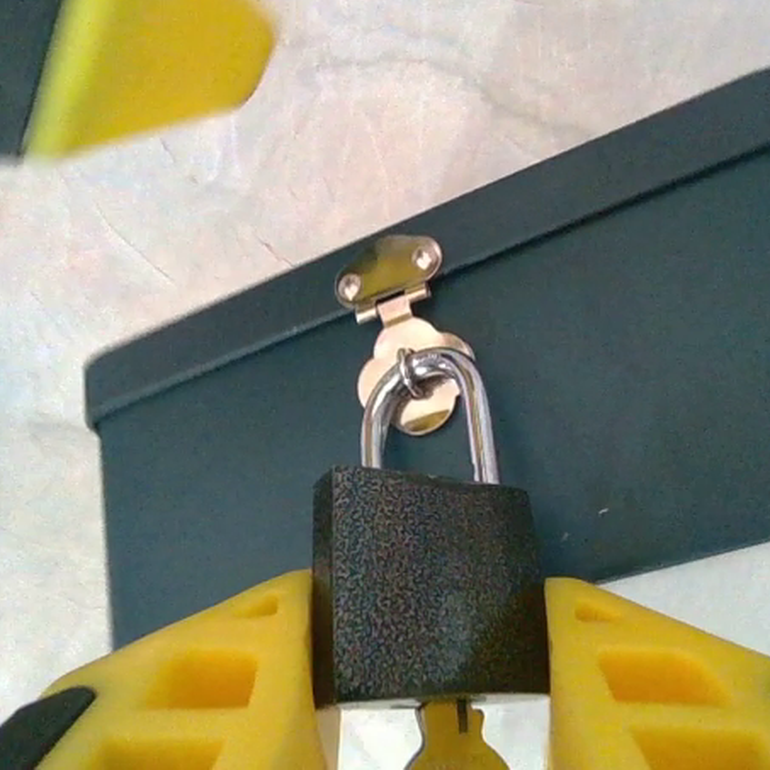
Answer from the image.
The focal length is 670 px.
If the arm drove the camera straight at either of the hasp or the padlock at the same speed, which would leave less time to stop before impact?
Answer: The padlock
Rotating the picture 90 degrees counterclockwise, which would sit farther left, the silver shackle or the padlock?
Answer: The silver shackle
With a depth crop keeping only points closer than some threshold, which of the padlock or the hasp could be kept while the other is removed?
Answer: The padlock
